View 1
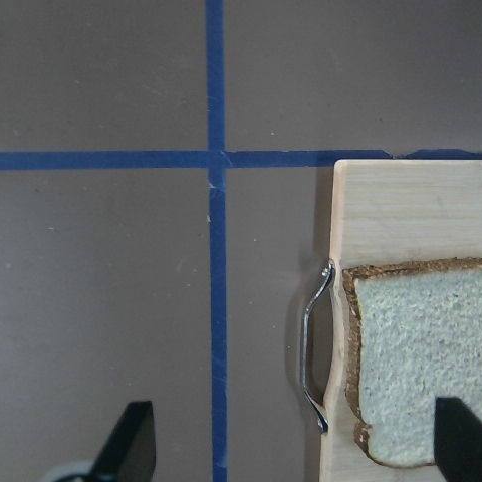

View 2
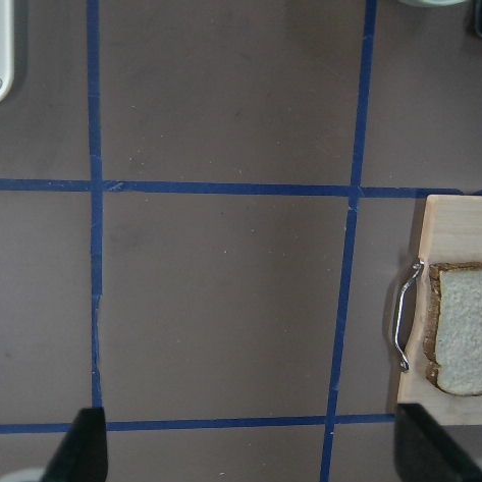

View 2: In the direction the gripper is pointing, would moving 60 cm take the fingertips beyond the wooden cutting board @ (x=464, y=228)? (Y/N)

Y

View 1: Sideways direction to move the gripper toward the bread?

right

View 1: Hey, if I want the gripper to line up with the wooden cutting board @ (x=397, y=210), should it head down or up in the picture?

up

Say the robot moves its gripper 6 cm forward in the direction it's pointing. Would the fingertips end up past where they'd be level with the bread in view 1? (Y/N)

N

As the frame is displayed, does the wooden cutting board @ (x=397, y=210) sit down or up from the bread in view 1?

up

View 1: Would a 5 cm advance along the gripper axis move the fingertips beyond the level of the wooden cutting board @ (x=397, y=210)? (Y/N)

N

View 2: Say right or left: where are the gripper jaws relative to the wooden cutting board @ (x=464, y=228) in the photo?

left

